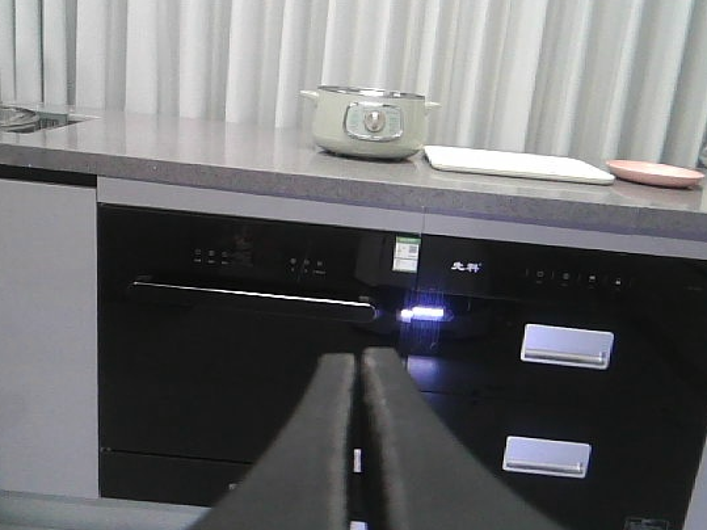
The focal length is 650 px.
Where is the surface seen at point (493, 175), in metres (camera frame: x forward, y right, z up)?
(1.306, 0.284, 0.181)

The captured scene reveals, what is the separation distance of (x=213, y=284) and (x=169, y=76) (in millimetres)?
819

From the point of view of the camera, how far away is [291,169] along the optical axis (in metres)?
1.176

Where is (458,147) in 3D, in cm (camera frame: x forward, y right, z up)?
(173.4, 28.3, 31.6)

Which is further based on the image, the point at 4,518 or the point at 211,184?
the point at 4,518

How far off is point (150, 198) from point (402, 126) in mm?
515

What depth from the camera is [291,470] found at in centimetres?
7.9

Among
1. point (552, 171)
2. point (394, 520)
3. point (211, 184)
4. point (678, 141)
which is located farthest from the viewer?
point (678, 141)

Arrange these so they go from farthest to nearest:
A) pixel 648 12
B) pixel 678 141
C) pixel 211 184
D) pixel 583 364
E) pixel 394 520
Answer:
pixel 678 141
pixel 648 12
pixel 583 364
pixel 211 184
pixel 394 520

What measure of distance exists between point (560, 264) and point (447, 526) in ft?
3.876

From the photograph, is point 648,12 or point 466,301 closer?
point 466,301

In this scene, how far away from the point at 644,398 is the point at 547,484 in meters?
0.260

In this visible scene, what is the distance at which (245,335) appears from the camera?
1238 mm

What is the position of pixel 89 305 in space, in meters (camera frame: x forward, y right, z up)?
(1.223, -0.491, -0.074)

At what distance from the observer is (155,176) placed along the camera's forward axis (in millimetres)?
1151

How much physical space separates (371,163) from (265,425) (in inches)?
22.14

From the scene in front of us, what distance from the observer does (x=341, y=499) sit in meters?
0.074

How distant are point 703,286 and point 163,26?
142.9 centimetres

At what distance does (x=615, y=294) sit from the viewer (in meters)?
1.205

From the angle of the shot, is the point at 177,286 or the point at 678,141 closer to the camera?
the point at 177,286

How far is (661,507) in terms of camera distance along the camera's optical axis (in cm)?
134.6

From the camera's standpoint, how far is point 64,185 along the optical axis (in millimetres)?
1153

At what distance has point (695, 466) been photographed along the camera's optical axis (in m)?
1.313
